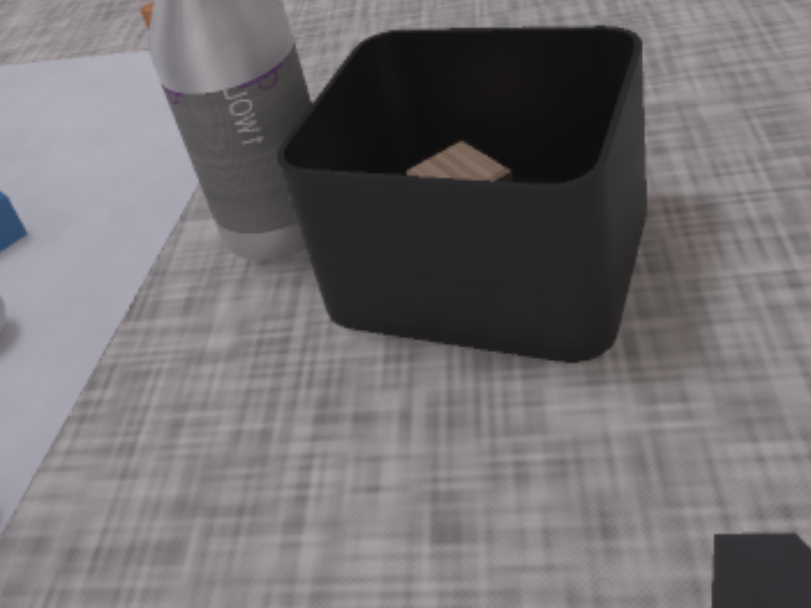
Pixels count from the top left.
Tell me which way, left or right, the TCP should go for the bottle. Use a full sentence.
Answer: Horizontally, the bottle is offset from the gripper to the left.
gripper axis vs the bin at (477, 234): inside 0.02 m? True or false?
Answer: False
Vertical misalignment, gripper frame, to the bottle: how much and which way? Roughly is fine. Use a full sentence.
Answer: The vertical component of the bottle's offset from the gripper axis, in the wrist image, is 0.07 m up.
Going 0.09 m along the direction the fingers point: short of the bin still? True or false?
Answer: True
